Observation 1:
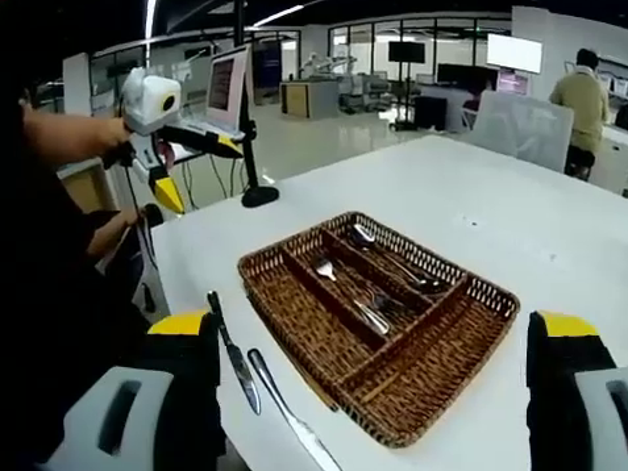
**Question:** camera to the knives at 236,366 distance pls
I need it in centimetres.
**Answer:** 33 cm

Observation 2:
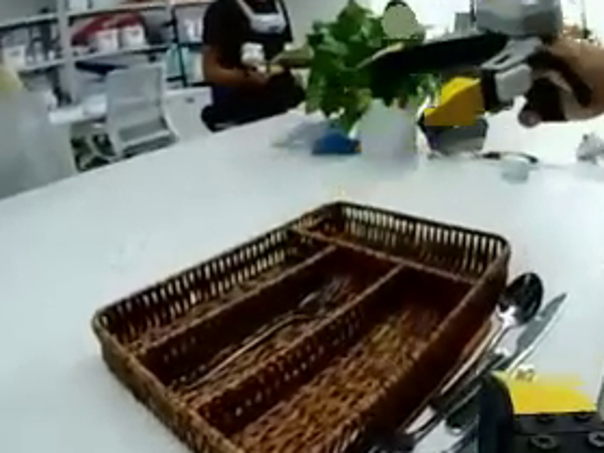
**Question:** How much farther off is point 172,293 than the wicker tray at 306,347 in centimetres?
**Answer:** 8 cm

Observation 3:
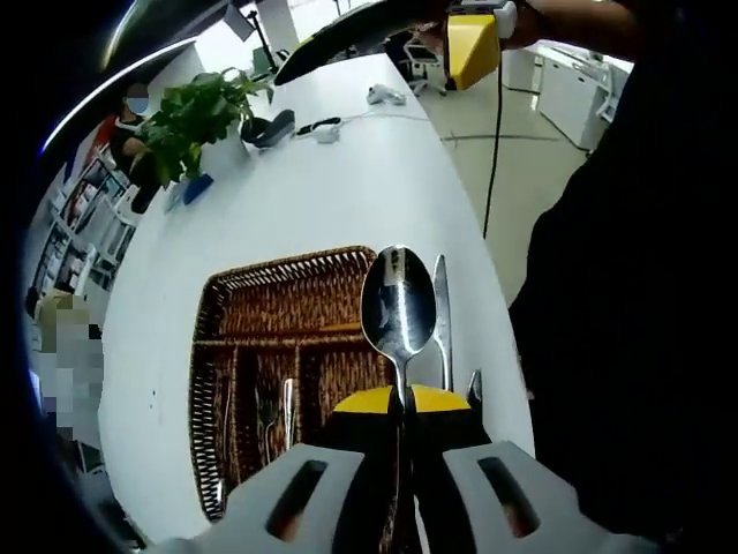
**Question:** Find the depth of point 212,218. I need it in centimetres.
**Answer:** 42 cm

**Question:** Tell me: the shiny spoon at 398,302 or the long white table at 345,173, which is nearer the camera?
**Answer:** the shiny spoon

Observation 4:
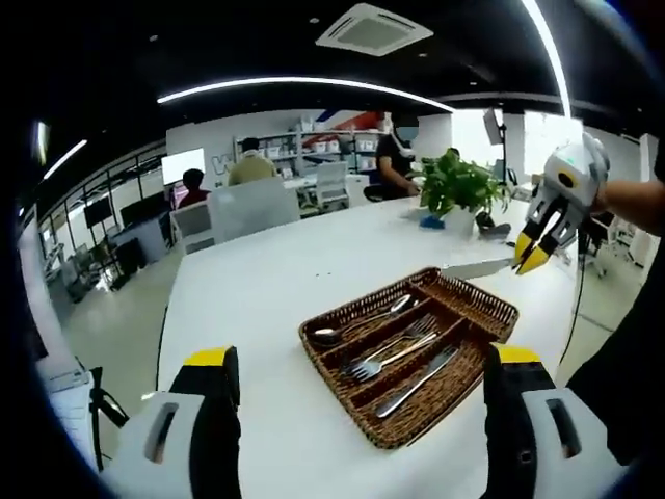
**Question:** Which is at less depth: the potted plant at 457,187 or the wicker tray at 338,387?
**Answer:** the wicker tray

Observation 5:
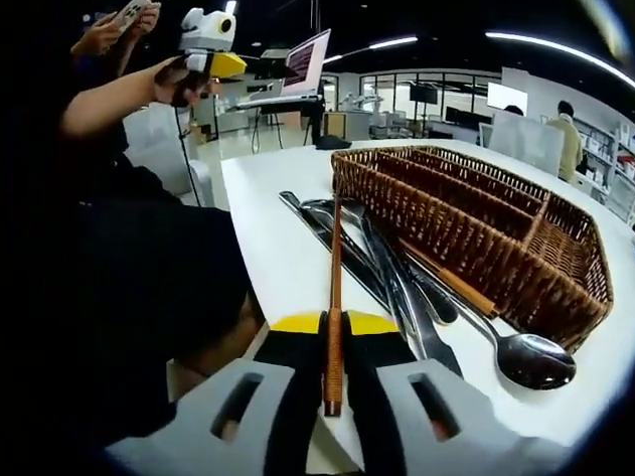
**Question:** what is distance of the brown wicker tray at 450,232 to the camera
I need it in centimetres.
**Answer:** 14 cm

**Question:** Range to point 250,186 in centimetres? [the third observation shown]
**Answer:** 44 cm

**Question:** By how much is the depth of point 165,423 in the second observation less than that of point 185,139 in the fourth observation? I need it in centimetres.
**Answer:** 295 cm

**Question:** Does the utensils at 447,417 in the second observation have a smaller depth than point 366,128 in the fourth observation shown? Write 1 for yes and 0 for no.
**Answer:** 1

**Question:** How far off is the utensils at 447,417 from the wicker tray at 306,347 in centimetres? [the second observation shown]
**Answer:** 12 cm

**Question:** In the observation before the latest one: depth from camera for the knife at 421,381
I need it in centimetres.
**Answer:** 29 cm

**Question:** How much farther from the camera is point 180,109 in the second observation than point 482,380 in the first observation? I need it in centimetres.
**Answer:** 254 cm

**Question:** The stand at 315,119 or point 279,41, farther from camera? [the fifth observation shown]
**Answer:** point 279,41

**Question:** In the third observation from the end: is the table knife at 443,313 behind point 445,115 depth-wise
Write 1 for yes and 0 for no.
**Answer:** 0

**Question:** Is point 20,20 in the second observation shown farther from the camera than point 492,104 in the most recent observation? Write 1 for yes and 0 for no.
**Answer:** 1

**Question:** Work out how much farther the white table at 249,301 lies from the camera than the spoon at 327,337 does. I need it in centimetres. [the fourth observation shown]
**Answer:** 14 cm

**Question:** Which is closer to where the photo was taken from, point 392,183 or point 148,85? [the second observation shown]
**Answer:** point 392,183

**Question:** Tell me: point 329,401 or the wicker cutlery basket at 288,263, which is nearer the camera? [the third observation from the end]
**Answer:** point 329,401

